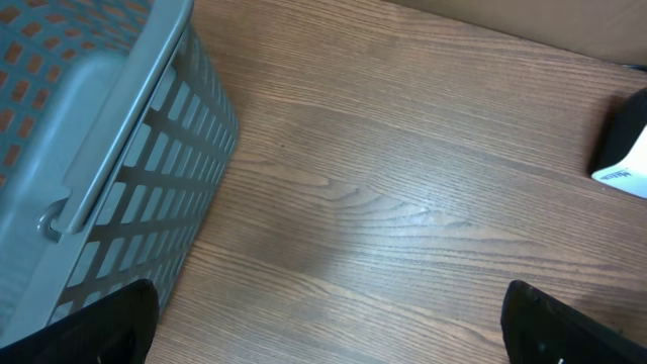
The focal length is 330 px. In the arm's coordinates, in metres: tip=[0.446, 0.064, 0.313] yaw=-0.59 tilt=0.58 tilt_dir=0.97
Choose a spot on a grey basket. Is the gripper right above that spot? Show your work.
Grey basket: at (119, 122)
Where the gripper would land: (323, 240)
Offset right in the picture ≈ -0.095 m
Offset up in the picture ≈ 0.068 m
Picture right, in the arm's axes = (cos(yaw), sin(yaw)) = (cos(-0.59), sin(-0.59)) = (0.831, -0.556)
Picture up, in the arm's axes = (-sin(yaw), cos(yaw)) = (0.556, 0.831)
Move = offset right × picture right + offset up × picture up = -0.095 × (0.831, -0.556) + 0.068 × (0.556, 0.831) = (-0.041, 0.109) m
Target = tip + move = (0.446, 0.064) + (-0.041, 0.109) = (0.405, 0.173) m
Distance to move = √((-0.041)² + 0.109²) = 0.116 m
Lined up (within 0.02 m)? 0.116 ≥ 0.02, so no
